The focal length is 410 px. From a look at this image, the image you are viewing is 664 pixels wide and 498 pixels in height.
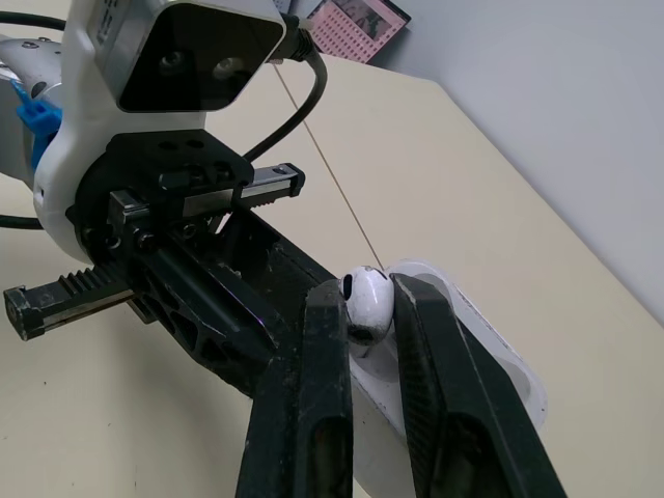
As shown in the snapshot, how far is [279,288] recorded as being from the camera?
13.1 centimetres

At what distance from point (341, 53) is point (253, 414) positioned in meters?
0.978

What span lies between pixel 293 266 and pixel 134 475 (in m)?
0.156

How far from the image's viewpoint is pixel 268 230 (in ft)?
0.448

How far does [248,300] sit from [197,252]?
0.028 meters

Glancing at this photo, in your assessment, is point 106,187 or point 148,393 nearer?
point 106,187

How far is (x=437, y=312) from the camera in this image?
7.6 centimetres

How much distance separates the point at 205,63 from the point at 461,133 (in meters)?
0.657

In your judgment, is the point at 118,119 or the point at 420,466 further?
the point at 118,119

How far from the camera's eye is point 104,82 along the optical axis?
4.18 inches

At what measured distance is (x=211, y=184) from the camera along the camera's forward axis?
0.126 meters

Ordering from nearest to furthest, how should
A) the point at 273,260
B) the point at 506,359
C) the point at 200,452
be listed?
1. the point at 506,359
2. the point at 273,260
3. the point at 200,452

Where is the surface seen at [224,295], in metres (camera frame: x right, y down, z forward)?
(-0.030, 0.012, 0.110)

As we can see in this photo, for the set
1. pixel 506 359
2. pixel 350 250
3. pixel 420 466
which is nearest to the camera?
pixel 420 466

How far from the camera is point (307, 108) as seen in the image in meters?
0.184

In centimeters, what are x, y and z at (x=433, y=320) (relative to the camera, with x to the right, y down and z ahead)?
(1.8, 1.3, 7.4)

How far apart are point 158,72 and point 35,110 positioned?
0.198 feet

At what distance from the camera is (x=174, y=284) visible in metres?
0.112

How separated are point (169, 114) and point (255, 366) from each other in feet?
0.267

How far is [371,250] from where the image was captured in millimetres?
404

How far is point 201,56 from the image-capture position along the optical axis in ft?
0.349

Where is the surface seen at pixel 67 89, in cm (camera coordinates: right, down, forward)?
(-7.1, -4.3, 10.7)

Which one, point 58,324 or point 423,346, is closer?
point 423,346
